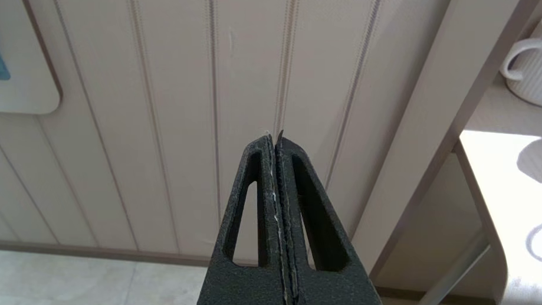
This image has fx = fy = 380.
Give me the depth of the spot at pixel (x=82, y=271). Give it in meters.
It's 1.184 meters away.
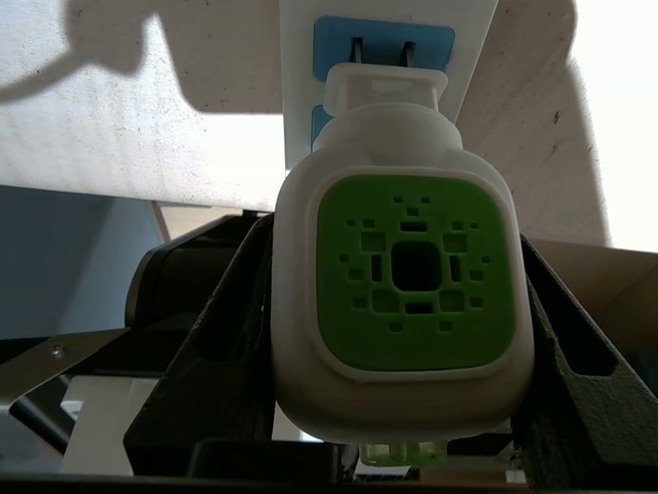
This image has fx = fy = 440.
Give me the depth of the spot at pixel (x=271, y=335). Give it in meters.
It's 0.084 meters away.
